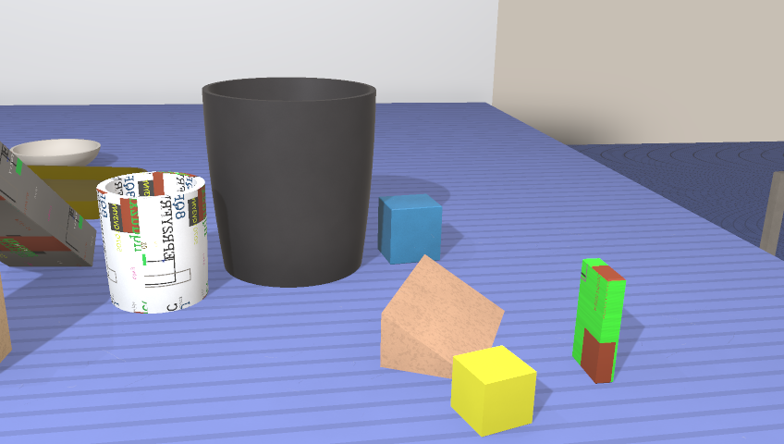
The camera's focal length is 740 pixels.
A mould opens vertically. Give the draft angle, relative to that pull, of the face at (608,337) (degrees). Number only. 0
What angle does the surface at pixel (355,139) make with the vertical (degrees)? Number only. 2
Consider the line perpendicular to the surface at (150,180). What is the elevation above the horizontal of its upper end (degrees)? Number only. 0
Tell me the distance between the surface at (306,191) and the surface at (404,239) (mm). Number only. 99
